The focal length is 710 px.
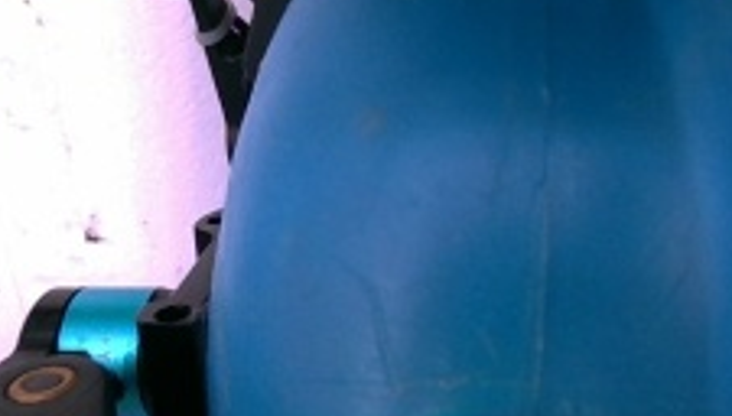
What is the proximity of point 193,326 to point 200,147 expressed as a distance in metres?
0.22

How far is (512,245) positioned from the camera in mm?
63

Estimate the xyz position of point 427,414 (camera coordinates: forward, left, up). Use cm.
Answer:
(6.4, -0.6, -1.9)

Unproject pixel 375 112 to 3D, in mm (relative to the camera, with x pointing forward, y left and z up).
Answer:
(66, -1, 9)

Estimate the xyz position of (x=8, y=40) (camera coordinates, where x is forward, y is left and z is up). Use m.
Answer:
(0.286, 0.140, 0.065)

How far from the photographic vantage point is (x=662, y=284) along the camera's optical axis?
0.205 ft

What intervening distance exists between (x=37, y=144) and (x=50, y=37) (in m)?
0.04

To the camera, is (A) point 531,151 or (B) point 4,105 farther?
(B) point 4,105

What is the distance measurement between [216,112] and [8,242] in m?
0.11

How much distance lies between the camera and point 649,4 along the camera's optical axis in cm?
6.4

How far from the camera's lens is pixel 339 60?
68 millimetres

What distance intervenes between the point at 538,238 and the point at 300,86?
0.03 m

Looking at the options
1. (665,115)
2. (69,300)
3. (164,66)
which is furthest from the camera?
(164,66)

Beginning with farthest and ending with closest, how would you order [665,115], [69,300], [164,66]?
[164,66], [69,300], [665,115]

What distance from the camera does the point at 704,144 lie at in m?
0.06

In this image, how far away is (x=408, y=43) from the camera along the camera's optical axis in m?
0.07

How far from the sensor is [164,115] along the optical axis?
0.29 meters

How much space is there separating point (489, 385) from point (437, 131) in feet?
0.08

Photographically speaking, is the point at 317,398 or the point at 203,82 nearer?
the point at 317,398

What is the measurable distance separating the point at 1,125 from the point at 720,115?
29.7 cm

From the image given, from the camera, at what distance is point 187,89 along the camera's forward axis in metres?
0.28

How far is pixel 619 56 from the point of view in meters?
0.06

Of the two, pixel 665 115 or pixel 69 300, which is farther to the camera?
pixel 69 300
